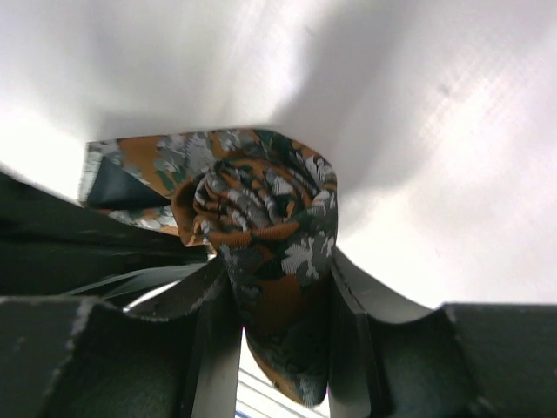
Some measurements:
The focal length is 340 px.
Q: What's farther from the viewpoint: the spot at (50, 268) or the spot at (430, 151)?
A: the spot at (430, 151)
Q: Which is farther out, the spot at (43, 287) or the spot at (486, 60)?
A: the spot at (486, 60)
Q: I'd like the distance from the camera to the spot at (513, 199). Roughly is fine. Say it as you would aloud.
A: one hundred fifty-seven millimetres
Q: I'd like the distance from the camera to the spot at (187, 69). Roughly is fine. Say it as you would aloud.
A: one hundred sixty-two millimetres
